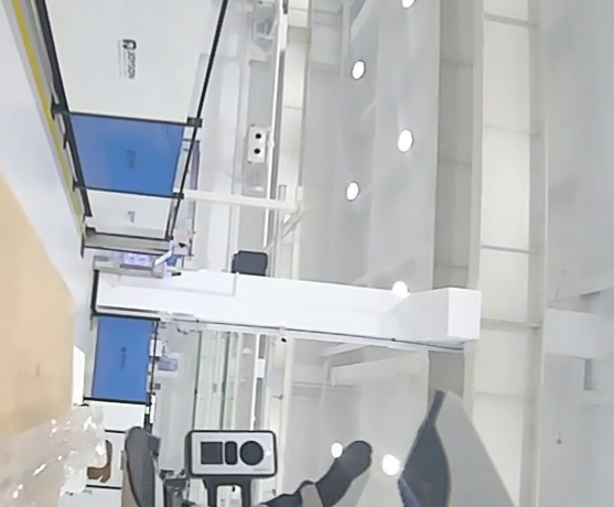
Query: Pixel column 349, row 363 is further than pixel column 128, row 181 by how much?
1) 1.45 m
2) 2.05 m
Result: 2) 2.05 m
Query: Where along the depth axis is pixel column 564, row 84, counting from the camera?
1) 2.87 m
2) 5.86 m
Result: 2) 5.86 m
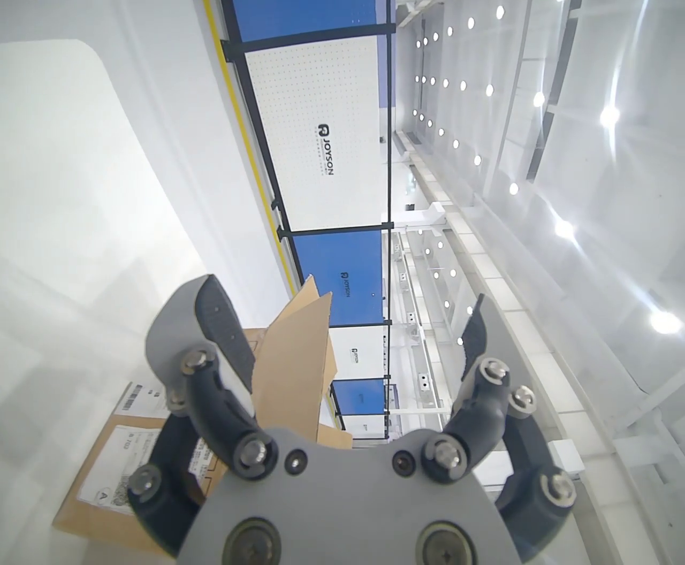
Query: Where along the depth axis is the open brown cardboard box near column 298, row 349, counting from the camera?
1) 0.57 m
2) 0.27 m
Result: 2) 0.27 m
